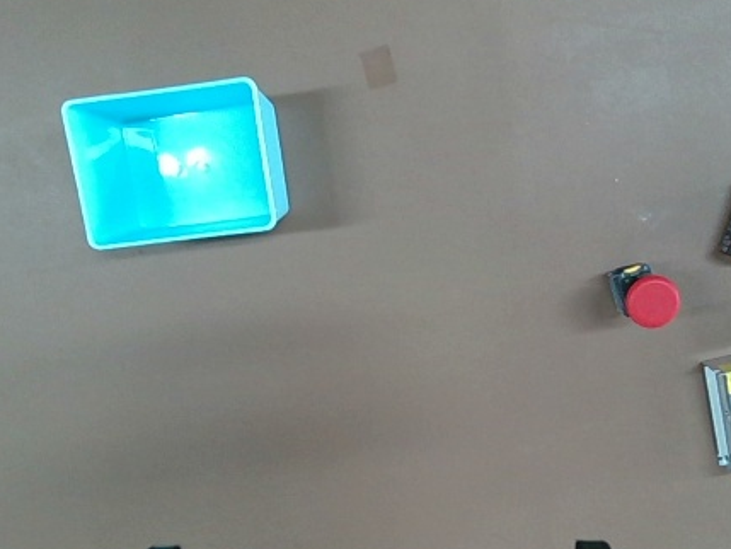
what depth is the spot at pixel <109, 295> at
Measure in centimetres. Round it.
That's 59 centimeters.
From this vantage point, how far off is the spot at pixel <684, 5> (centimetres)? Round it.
The camera is 50 centimeters from the spot at pixel <684, 5>.
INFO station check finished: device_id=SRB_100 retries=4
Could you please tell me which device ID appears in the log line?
The device ID in the log line is SRB_100.
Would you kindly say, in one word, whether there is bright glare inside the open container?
Yes
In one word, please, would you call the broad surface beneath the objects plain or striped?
Plain
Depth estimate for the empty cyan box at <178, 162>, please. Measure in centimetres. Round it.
Approximately 57 centimeters.
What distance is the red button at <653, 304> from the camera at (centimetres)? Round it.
The camera is 46 centimeters from the red button at <653, 304>.
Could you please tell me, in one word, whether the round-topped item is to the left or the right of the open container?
Right
